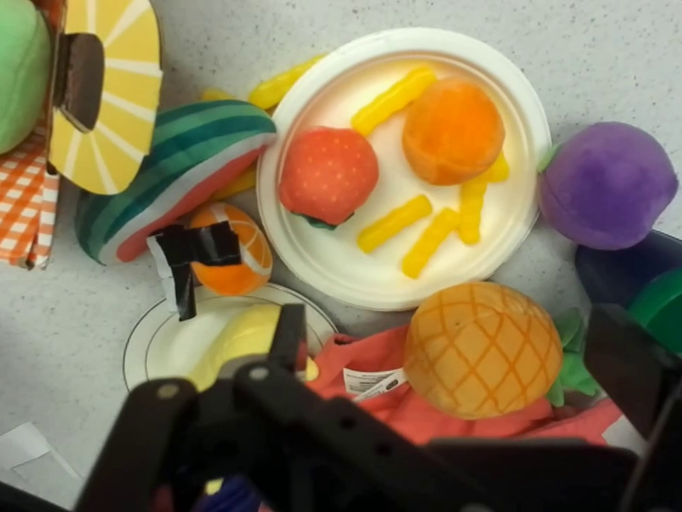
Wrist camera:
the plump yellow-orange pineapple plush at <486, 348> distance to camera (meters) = 0.297
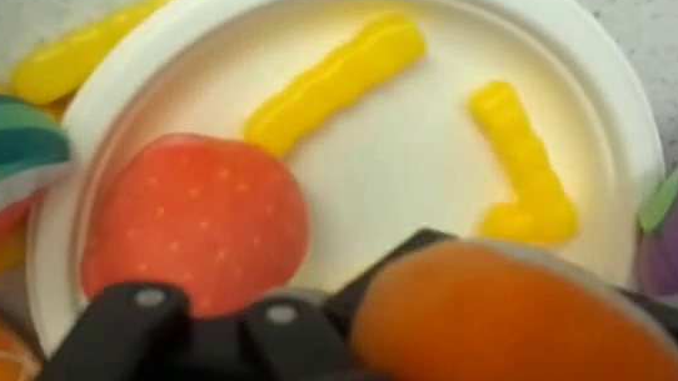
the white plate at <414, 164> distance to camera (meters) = 0.260
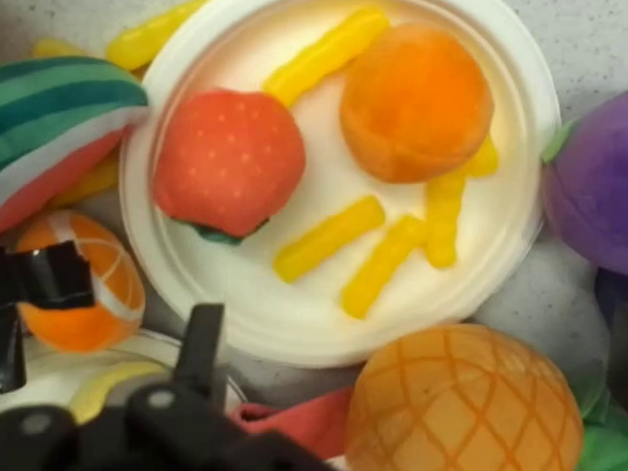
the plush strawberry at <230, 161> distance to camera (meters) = 0.241
